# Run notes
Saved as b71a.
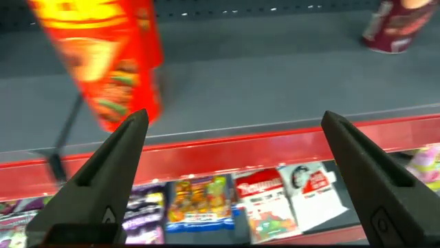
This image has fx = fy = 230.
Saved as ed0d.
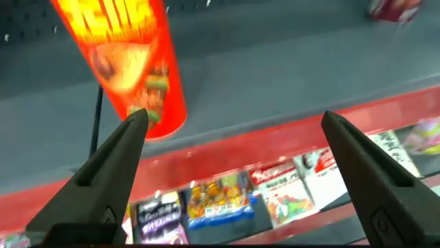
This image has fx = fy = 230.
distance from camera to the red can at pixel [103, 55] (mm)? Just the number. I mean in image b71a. 171
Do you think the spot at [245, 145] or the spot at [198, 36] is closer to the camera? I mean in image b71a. spot at [245, 145]
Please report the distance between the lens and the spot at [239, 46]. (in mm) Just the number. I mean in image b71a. 356
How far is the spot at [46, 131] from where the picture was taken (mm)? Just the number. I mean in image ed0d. 237
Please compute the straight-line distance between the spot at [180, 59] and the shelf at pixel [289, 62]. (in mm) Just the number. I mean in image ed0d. 145
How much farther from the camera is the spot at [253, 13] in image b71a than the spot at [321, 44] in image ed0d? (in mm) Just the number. 123
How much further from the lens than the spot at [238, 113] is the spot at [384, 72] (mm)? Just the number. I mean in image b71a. 56
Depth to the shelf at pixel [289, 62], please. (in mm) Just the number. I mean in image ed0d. 291
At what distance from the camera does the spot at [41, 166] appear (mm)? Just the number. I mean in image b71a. 215
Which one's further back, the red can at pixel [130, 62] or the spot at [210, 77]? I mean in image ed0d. spot at [210, 77]
